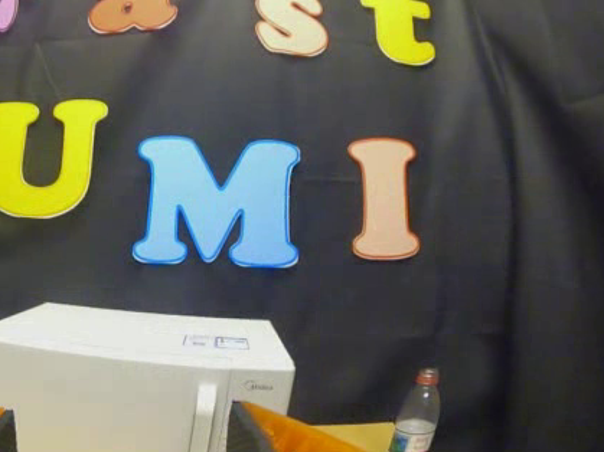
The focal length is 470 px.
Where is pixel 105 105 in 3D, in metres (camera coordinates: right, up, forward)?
(-0.425, 0.317, 0.964)

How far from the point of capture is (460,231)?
1054 mm

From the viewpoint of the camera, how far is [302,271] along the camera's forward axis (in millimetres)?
997

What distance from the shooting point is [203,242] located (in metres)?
0.965

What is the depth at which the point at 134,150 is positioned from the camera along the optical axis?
0.963 meters

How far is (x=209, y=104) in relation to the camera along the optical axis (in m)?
1.011

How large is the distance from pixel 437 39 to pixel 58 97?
0.985 metres

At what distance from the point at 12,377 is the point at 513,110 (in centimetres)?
119.4

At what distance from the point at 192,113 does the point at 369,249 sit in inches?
20.34

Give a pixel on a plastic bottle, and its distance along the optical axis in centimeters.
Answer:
(415, 423), 58.1 centimeters

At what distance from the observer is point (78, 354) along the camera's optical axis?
0.473 m

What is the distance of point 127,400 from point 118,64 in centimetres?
87.0

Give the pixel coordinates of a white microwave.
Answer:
[127,398]

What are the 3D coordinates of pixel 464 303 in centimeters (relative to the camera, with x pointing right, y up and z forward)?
(38.5, -19.2, 103.1)

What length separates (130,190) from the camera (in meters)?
0.949

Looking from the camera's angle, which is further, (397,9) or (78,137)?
(397,9)

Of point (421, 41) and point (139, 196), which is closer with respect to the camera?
point (139, 196)

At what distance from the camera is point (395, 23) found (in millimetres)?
1143

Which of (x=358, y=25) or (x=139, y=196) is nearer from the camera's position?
(x=139, y=196)
